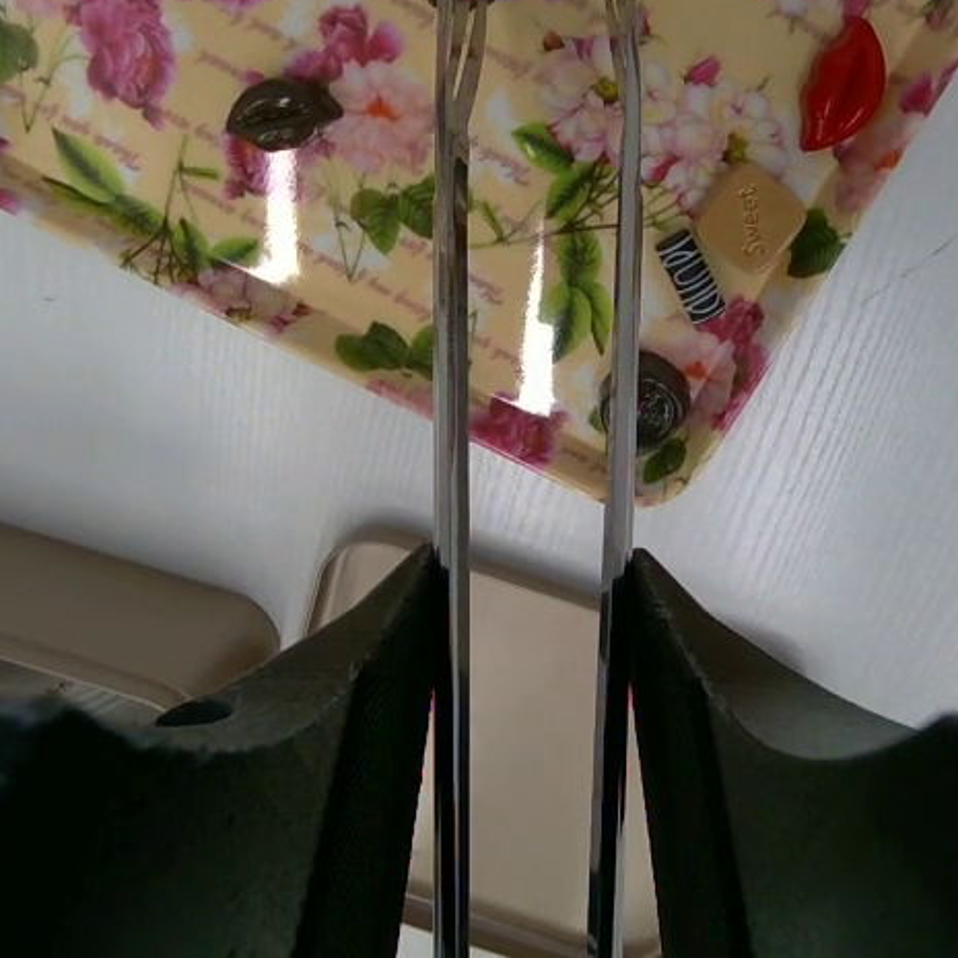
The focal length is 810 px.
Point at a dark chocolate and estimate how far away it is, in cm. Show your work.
Position in the image: (281, 112)
Edge pixels: (244, 140), (317, 85)
Span in the image = sqrt((317 - 244)**2 + (140 - 85)**2) = 91 px
True span ~ 2.5 cm
Distance from the camera = focal length * true span / span in the image = 810 * 2.5 / 91 = 22.3 cm
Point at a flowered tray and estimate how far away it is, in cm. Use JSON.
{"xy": [120, 66], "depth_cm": 22.9}
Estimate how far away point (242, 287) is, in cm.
24.8
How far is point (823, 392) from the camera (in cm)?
24.8
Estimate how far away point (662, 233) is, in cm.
23.2
